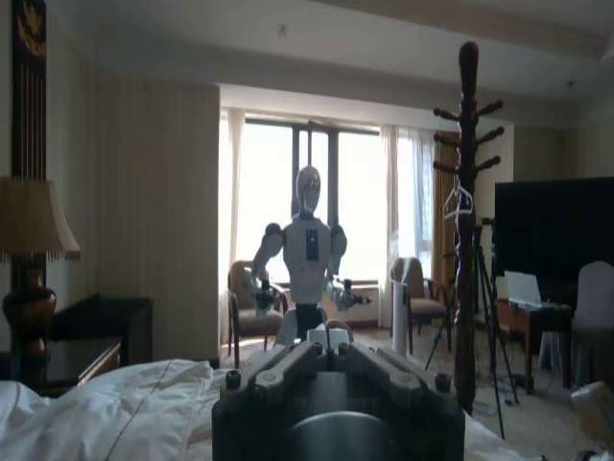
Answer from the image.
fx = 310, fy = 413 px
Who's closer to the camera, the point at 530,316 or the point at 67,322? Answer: The point at 67,322
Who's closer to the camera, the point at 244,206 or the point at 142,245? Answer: The point at 142,245
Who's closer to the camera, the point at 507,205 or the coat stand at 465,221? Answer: The coat stand at 465,221
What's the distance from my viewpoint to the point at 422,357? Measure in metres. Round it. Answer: 3.7 meters
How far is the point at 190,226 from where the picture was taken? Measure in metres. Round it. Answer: 3.3 meters
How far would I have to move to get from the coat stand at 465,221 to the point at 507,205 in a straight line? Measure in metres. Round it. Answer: 3.2 meters
